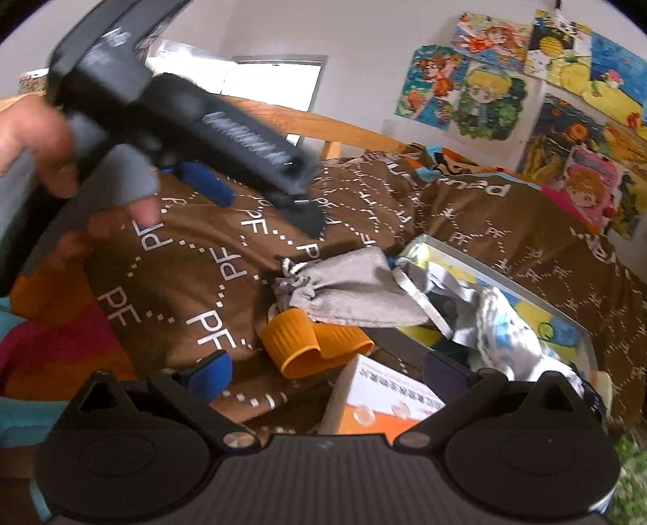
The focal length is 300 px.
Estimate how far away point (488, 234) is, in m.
0.50
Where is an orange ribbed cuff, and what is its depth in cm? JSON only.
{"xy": [311, 343], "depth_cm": 21.2}
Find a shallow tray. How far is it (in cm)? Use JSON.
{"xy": [538, 299], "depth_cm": 41.1}
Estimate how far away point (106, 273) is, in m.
0.19
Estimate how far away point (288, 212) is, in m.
0.14
